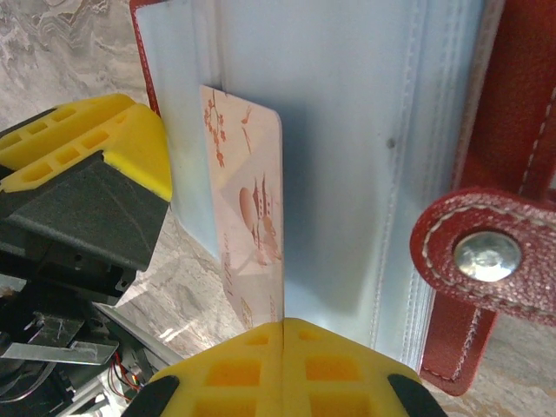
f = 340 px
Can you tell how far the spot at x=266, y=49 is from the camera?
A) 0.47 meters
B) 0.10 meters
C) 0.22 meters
B
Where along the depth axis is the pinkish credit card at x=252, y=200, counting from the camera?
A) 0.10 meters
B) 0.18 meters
A
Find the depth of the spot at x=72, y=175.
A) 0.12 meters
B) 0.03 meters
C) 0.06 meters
A
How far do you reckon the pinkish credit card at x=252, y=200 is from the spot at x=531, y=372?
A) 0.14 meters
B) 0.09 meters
B
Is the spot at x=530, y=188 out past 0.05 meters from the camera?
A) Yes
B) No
A
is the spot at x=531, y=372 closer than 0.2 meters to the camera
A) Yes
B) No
A
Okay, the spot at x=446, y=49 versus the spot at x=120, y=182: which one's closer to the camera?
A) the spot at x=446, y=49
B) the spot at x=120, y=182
A
